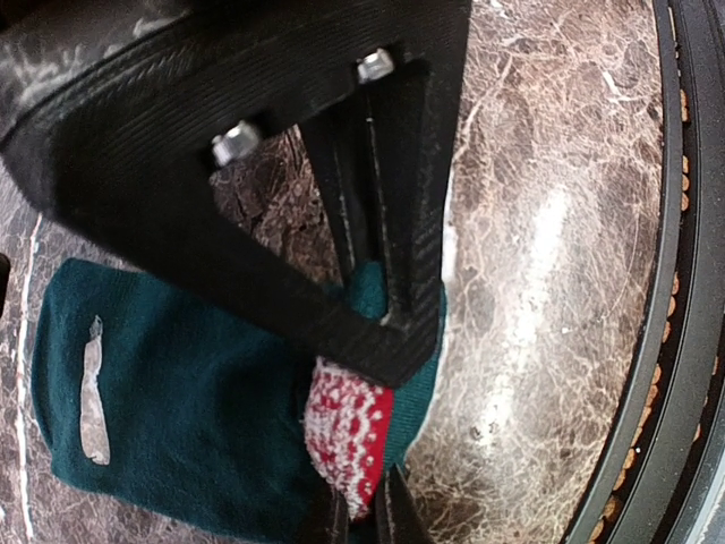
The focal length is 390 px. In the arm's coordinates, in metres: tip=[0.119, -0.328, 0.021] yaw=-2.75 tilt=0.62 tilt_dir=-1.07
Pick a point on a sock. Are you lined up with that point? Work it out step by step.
Sock: at (202, 391)
Where the gripper would land, going straight down: (364, 462)
Gap right in the picture ≈ -0.048 m
Gap up in the picture ≈ 0.019 m
Picture right, in the arm's axes = (cos(yaw), sin(yaw)) = (cos(-2.75), sin(-2.75)) = (-0.924, -0.382)
Picture up, in the arm's axes = (-sin(yaw), cos(yaw)) = (0.382, -0.924)
Move = gap right × picture right + gap up × picture up = -0.048 × (-0.924, -0.382) + 0.019 × (0.382, -0.924) = (0.052, 0.001) m
Goal = tip + move = (0.119, -0.328) + (0.052, 0.001) = (0.171, -0.327) m
Length of the move = √(0.052² + 0.001²) = 0.052 m
Lined up (within 0.02 m)? 0.052 ≥ 0.02, so no
